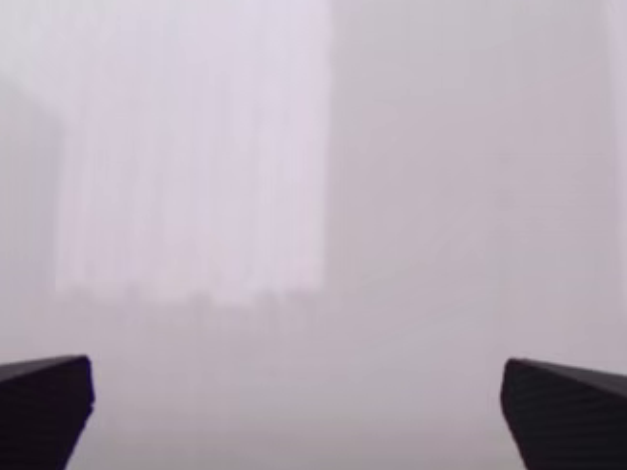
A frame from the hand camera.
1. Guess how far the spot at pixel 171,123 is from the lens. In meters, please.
Somewhere near 0.721 m.
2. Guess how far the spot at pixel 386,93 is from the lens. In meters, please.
Somewhere near 0.706 m.
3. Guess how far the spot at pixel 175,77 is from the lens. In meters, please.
Somewhere near 0.727 m.
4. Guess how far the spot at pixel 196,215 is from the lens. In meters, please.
Somewhere near 0.705 m.
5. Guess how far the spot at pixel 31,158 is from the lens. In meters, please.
Somewhere near 0.729 m.
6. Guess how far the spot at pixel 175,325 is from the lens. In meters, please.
Somewhere near 0.692 m.
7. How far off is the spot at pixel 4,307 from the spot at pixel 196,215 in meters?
They're about 0.258 m apart.
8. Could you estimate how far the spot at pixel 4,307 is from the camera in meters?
0.709 m, roughly.
